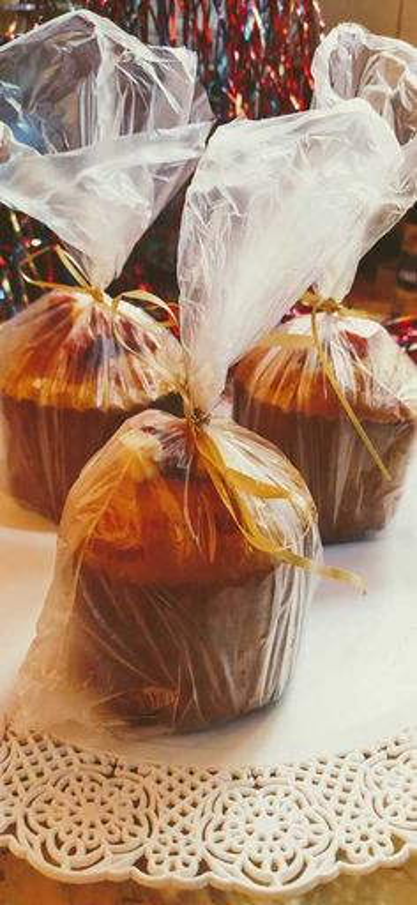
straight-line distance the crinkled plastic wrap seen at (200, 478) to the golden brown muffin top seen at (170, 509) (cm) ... 1.7
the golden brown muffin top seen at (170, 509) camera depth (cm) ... 49.7
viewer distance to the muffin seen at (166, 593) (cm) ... 48.7
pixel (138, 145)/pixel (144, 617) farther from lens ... pixel (138, 145)
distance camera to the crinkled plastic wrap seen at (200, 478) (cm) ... 50.7
